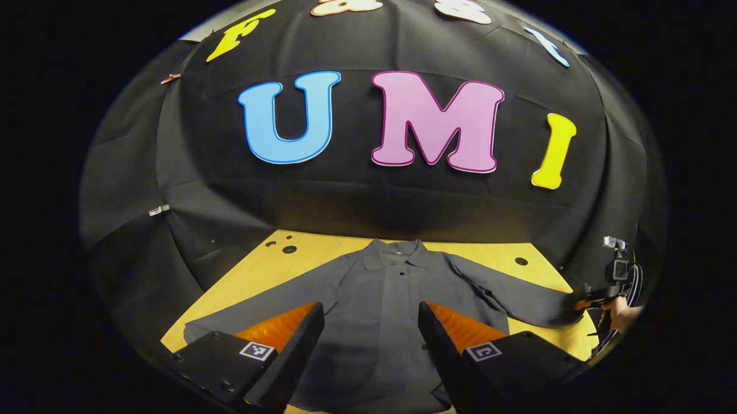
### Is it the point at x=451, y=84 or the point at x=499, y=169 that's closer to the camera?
the point at x=451, y=84

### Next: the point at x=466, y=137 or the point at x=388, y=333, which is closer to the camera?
the point at x=388, y=333

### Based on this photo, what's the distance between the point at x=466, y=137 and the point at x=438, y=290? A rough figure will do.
roughly 468 mm

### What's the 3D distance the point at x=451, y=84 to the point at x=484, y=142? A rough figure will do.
roughly 202 mm

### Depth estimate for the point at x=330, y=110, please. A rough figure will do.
roughly 473 mm

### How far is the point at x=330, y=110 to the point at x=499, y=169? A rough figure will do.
roughly 513 mm

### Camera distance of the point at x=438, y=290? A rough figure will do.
roughly 453 mm

